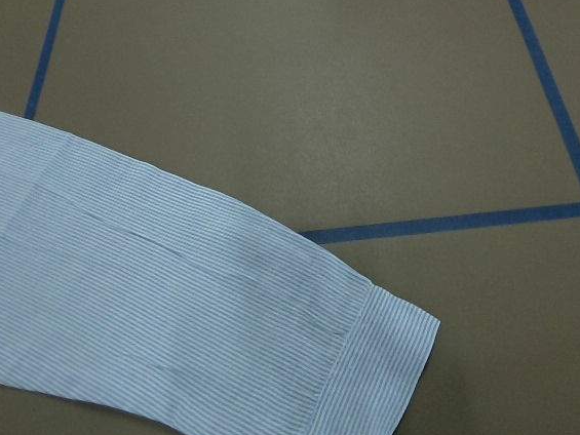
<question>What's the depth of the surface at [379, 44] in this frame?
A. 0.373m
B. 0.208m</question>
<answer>A</answer>
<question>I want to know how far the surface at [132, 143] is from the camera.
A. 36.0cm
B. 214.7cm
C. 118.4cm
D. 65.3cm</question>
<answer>A</answer>
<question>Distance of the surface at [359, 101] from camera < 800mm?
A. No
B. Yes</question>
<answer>B</answer>
